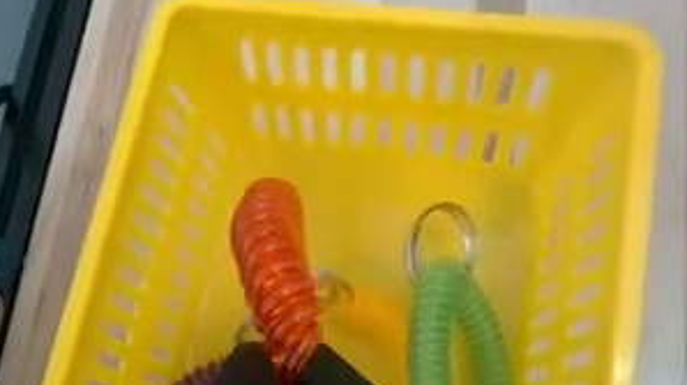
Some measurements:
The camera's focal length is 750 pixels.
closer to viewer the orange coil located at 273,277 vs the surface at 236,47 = The orange coil located at 273,277.
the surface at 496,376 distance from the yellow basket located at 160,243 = 90 millimeters.
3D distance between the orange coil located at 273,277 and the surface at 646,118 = 92 millimeters.
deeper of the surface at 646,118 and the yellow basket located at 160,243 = The yellow basket located at 160,243.
